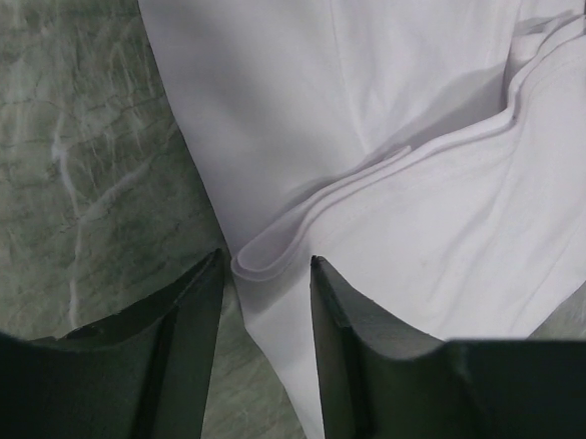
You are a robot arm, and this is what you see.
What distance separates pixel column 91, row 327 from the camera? Maybe 7.8 cm.
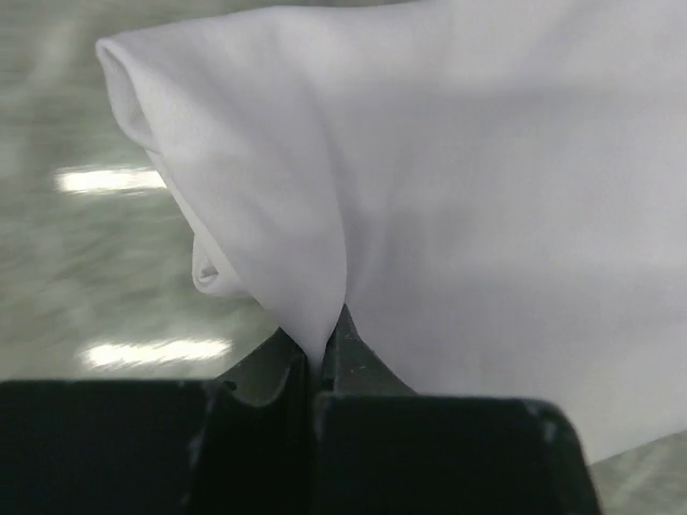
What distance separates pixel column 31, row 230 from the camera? Maybe 15.0 cm.
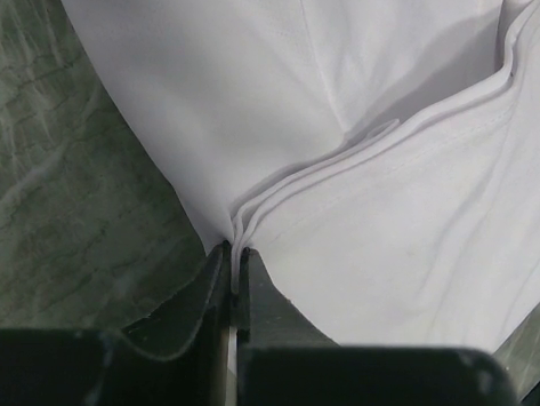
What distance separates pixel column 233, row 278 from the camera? Maybe 11.3 cm.
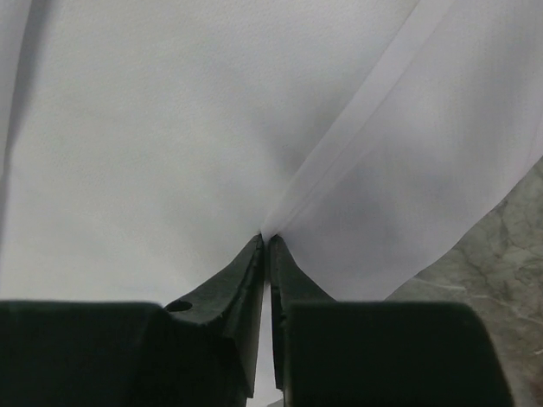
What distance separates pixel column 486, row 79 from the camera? Maybe 11.3 cm.
